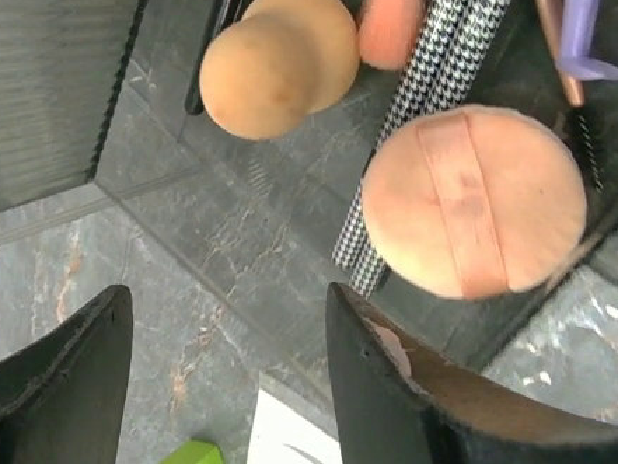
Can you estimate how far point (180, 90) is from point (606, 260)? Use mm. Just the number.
168
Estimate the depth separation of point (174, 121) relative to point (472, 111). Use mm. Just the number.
100
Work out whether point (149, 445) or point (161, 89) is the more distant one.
point (149, 445)
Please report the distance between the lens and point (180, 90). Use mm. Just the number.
250
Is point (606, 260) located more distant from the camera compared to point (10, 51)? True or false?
True
